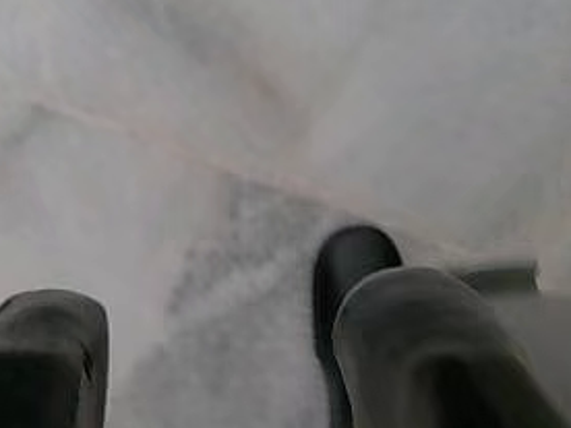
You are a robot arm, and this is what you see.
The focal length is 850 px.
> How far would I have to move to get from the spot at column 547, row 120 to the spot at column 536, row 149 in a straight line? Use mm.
22 millimetres
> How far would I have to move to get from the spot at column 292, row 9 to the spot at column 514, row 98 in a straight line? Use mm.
174 millimetres
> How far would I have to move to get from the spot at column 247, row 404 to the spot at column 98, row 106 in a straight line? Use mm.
250 millimetres
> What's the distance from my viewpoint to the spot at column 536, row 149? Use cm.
64.6 centimetres
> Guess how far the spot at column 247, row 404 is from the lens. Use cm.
63.3 centimetres
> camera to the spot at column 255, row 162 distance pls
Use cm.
62.2 centimetres
